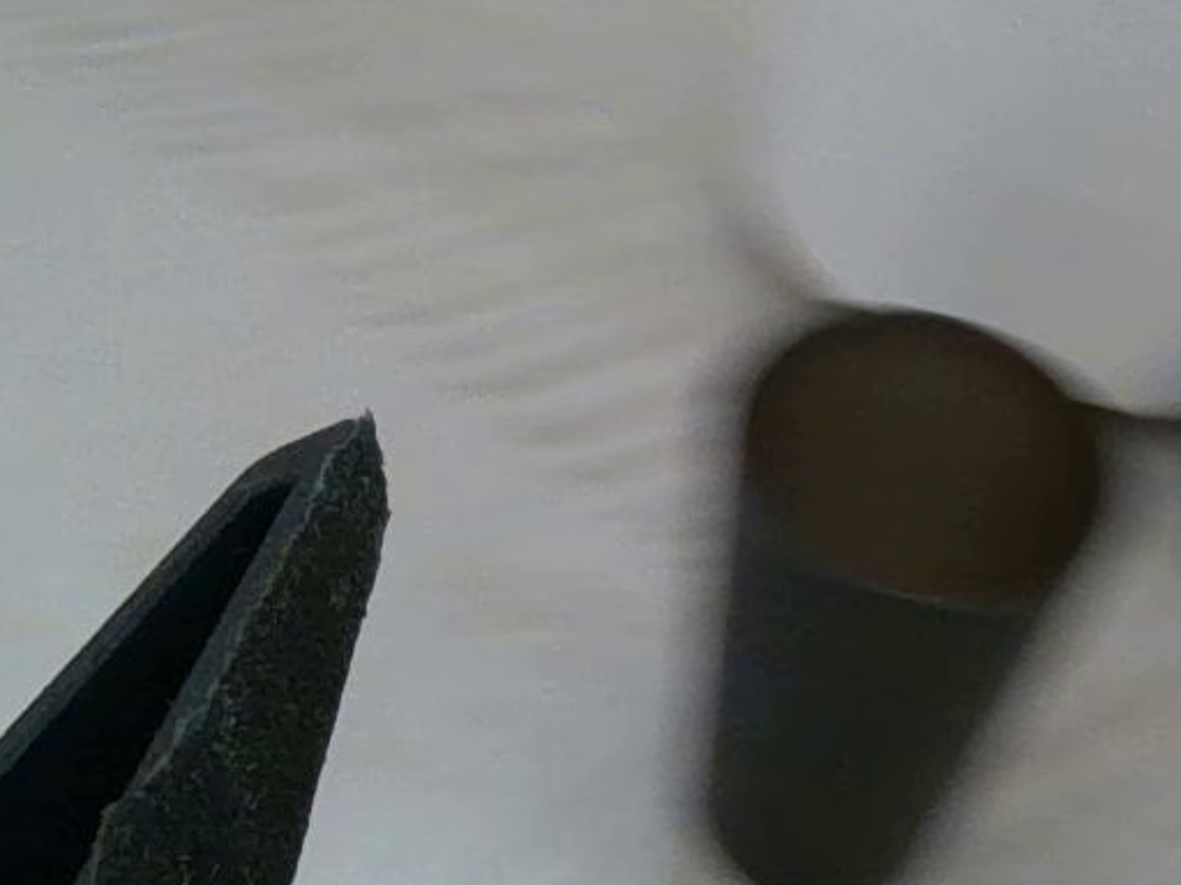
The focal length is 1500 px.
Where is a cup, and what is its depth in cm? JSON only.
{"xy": [873, 609], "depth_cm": 25.6}
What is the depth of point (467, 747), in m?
0.36
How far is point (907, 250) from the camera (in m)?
0.44
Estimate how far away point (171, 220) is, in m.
0.50
